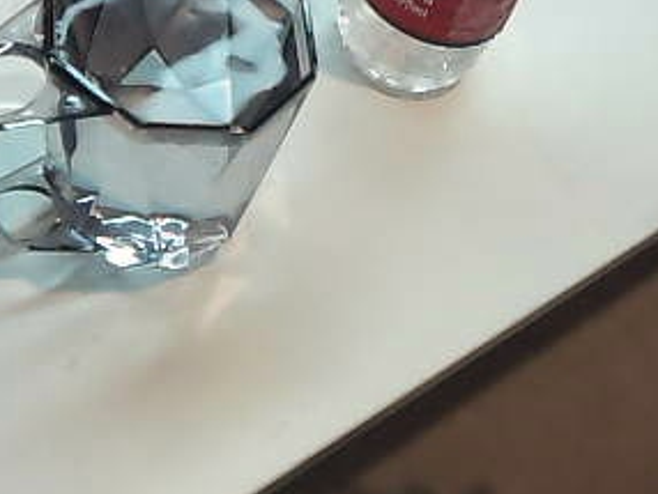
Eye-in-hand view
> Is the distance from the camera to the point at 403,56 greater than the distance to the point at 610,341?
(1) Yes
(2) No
2
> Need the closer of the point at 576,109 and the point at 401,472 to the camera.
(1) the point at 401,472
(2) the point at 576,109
2
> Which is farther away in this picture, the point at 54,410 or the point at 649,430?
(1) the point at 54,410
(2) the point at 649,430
2
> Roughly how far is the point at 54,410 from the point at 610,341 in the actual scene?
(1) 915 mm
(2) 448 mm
1
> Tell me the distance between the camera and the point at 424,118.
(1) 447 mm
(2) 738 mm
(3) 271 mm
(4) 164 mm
1
